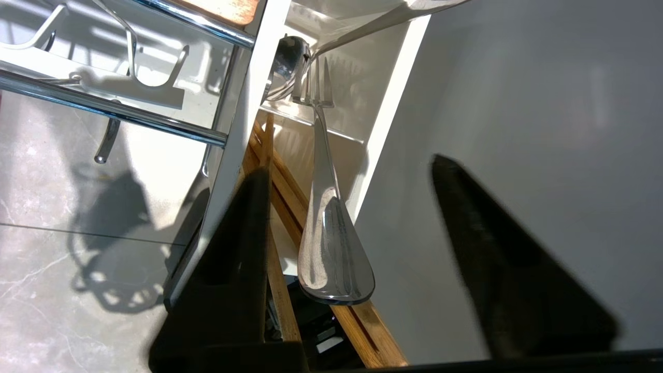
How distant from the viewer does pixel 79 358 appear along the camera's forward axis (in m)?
0.736

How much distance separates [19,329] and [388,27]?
2.956ft

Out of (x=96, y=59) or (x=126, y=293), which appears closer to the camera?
(x=96, y=59)

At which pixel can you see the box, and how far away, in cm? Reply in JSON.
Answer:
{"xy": [383, 103], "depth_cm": 17.1}

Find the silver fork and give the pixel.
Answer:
(323, 207)

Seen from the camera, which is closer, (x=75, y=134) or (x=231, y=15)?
(x=231, y=15)

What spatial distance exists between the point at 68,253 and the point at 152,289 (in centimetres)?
17.8

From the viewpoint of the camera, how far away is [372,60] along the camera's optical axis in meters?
0.183

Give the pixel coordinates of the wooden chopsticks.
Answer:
[283, 201]

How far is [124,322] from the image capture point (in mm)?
748

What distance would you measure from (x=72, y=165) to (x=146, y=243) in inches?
8.05

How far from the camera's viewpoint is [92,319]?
0.722m

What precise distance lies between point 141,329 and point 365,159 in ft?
2.668

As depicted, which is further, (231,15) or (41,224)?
(41,224)

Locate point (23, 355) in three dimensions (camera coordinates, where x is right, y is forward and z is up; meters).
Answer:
(-0.626, 0.693, -0.343)

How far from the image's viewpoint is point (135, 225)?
0.693 meters

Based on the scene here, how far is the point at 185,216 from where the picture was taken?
0.720 meters

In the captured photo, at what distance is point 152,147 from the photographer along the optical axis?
65.9 cm

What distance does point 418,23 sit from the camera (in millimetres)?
162

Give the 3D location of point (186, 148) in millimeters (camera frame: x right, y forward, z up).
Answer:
(-288, 681, 82)
